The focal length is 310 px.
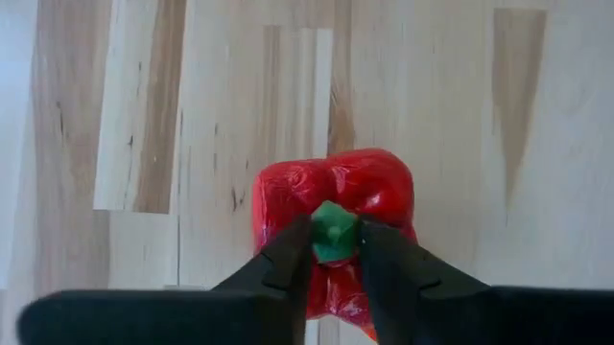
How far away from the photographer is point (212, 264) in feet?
0.571

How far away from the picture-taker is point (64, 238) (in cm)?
17.4

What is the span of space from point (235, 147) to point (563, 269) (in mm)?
201

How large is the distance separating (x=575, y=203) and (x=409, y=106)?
112 mm

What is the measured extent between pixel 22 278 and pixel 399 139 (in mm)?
227

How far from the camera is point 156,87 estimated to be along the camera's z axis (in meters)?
0.179

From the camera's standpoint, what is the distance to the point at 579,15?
7.25 inches

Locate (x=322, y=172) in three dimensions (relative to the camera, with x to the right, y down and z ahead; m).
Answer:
(0.005, -0.001, 0.112)

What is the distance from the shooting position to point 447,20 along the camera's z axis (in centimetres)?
18.3

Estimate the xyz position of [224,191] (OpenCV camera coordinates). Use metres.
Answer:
(-0.048, 0.009, 0.177)

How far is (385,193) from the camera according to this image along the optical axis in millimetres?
108

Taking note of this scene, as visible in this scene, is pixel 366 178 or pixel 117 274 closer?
pixel 366 178

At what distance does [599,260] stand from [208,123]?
238mm

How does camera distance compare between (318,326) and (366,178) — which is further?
(318,326)

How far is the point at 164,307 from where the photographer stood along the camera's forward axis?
0.035 meters

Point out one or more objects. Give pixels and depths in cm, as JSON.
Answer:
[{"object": "small red bell pepper", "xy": [334, 206], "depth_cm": 10.5}]

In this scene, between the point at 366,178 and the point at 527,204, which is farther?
the point at 527,204

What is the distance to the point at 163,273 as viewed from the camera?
0.569ft
